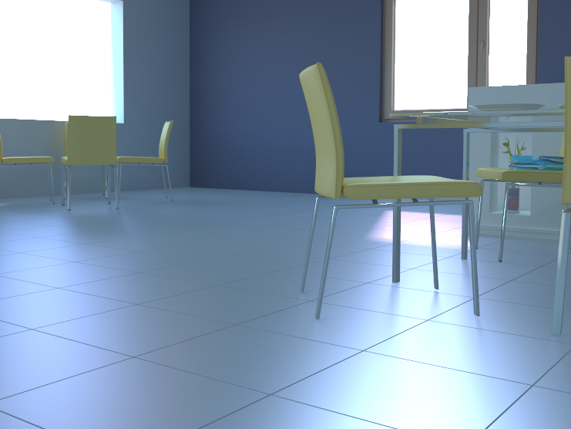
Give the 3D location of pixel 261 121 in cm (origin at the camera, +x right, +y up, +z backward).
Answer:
(-26, 99, -728)

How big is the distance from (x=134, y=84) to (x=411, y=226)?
4.15 m

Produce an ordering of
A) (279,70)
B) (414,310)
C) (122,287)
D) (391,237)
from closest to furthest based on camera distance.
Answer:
(414,310)
(122,287)
(391,237)
(279,70)

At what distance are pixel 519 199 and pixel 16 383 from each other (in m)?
2.85

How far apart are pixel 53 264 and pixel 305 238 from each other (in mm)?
1303

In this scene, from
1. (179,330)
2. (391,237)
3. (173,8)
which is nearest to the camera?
(179,330)

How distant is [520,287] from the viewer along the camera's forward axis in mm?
2336

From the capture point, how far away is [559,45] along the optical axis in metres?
5.43

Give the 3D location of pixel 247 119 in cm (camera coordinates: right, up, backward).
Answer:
(-41, 103, -739)

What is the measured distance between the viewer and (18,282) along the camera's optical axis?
238 centimetres

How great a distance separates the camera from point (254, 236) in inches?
143

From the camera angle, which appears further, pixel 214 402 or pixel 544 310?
pixel 544 310

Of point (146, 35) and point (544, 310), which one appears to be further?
point (146, 35)

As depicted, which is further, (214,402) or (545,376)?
(545,376)

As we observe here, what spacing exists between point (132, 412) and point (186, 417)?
103 mm

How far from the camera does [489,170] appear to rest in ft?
9.86

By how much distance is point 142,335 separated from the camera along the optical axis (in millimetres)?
1732

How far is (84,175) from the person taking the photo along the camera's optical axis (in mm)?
6781

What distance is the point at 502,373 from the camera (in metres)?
1.45

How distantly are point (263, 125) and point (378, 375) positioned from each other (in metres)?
5.99

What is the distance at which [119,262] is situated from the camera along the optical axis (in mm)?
2795

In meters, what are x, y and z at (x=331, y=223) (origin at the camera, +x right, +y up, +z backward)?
(0.13, -0.02, -1.86)

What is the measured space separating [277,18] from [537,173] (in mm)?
4768
